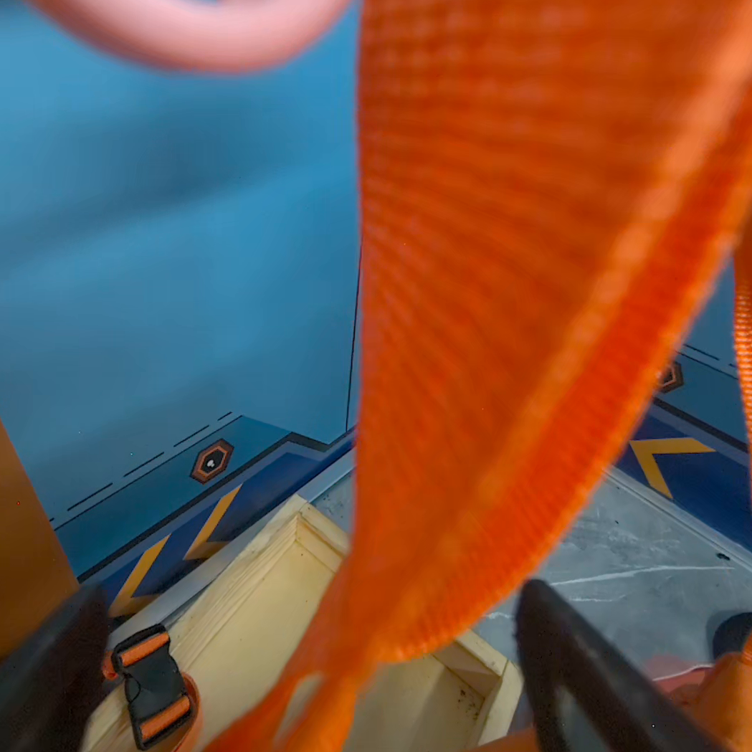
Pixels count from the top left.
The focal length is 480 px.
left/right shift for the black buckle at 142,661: Left by 4.9 inches
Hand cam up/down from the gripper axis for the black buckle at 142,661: Down
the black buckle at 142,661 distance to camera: 13.7 inches
